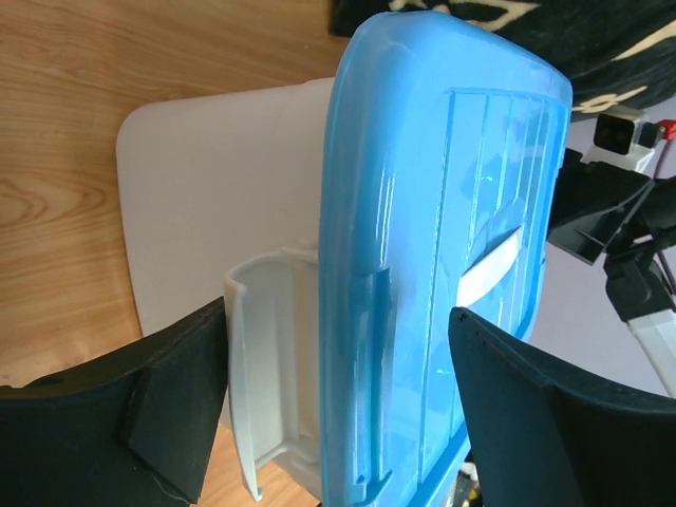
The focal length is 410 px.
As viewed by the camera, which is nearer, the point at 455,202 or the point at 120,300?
the point at 455,202

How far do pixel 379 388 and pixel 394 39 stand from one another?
0.358 feet

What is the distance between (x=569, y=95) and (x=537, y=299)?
0.596ft

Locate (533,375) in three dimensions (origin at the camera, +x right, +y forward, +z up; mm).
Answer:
(39, 84, -24)

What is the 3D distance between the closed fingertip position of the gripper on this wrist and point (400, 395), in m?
0.045

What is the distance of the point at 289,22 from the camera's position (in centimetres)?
31.7

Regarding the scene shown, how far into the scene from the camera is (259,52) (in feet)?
0.979

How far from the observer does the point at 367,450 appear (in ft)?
0.478

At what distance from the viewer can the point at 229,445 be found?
0.356m

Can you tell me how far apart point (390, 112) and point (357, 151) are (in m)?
0.014

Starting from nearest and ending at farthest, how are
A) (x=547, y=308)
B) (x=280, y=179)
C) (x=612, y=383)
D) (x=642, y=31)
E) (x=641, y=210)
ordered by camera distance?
(x=612, y=383) < (x=280, y=179) < (x=642, y=31) < (x=641, y=210) < (x=547, y=308)

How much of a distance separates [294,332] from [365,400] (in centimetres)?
3.5

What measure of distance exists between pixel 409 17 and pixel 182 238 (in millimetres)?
145

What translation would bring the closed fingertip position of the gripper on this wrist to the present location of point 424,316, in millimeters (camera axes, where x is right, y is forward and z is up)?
(33, 19, -6)

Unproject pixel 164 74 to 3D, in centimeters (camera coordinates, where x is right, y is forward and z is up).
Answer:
(-10.8, 24.4, 10.9)

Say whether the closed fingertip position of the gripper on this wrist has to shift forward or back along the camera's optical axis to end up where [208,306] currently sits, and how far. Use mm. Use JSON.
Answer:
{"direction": "back", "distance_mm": 18}

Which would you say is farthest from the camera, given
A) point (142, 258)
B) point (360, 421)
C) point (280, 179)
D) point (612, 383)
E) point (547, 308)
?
point (547, 308)

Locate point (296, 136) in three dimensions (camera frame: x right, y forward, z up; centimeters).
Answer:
(-1.8, 15.4, 4.5)

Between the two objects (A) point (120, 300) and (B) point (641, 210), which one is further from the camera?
(B) point (641, 210)

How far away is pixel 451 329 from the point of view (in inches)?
5.69

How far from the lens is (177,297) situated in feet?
0.725

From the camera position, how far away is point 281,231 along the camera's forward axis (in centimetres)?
16.3

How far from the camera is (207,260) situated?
197 millimetres

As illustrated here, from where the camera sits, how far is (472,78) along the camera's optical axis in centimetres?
15.4

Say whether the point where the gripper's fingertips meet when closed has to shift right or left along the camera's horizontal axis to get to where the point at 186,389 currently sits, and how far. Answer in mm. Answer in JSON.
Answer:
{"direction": "left", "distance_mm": 38}

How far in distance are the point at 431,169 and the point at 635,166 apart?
16.08 inches
